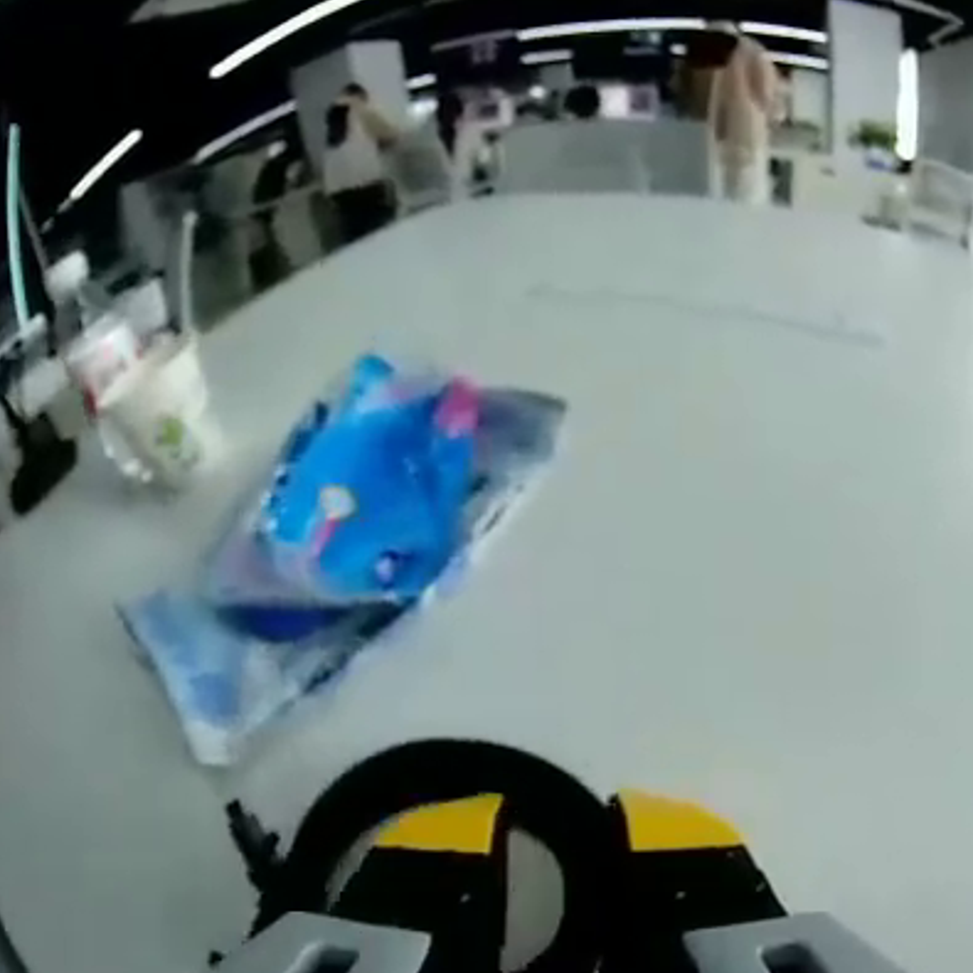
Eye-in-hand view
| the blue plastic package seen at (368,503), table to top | 4.6 centimeters |
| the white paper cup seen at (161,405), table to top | 8.1 centimeters |
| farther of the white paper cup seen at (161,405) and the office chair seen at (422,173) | The office chair |
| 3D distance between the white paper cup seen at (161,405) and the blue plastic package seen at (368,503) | 16.4 centimeters |
